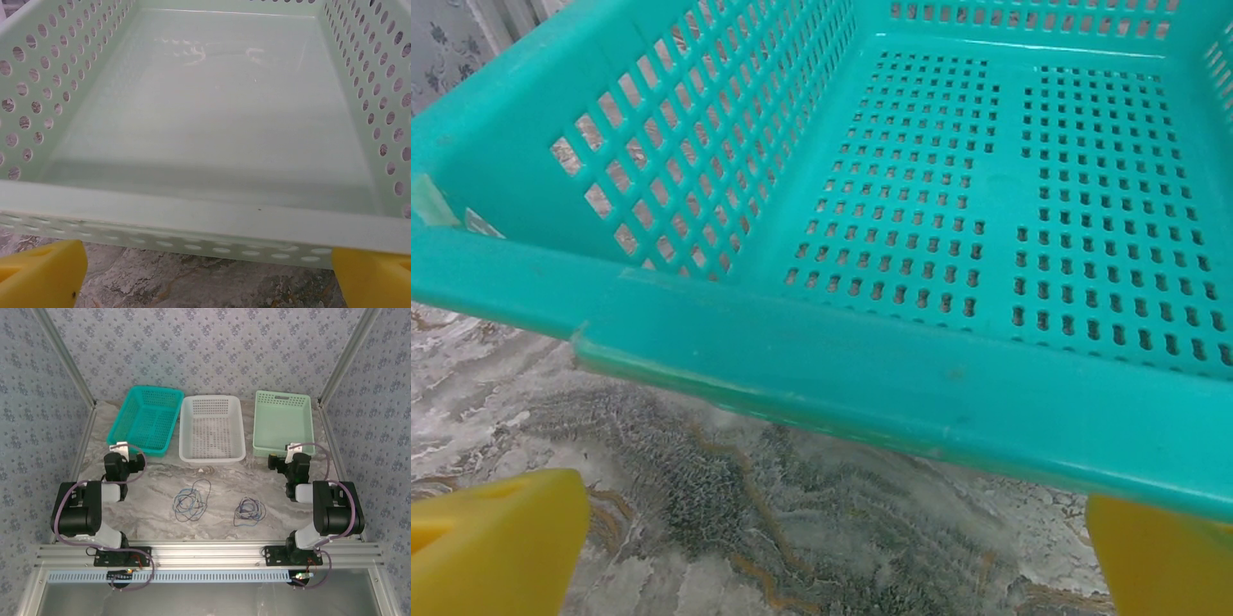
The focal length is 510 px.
**How distant is the teal basket at (x=835, y=372) from the gripper fingertips?**
~39mm

